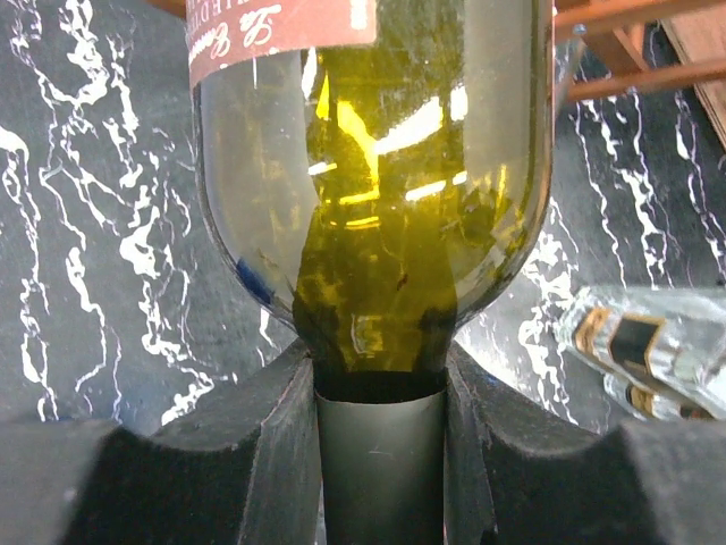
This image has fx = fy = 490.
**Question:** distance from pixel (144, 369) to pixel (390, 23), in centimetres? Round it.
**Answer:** approx 41 centimeters

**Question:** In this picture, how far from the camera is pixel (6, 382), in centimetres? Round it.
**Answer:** About 42 centimeters.

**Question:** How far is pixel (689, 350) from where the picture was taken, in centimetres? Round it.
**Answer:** Roughly 26 centimeters from the viewpoint.

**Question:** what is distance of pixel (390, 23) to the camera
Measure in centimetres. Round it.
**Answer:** About 7 centimeters.

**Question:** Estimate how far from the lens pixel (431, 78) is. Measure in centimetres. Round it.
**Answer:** Roughly 8 centimeters from the viewpoint.

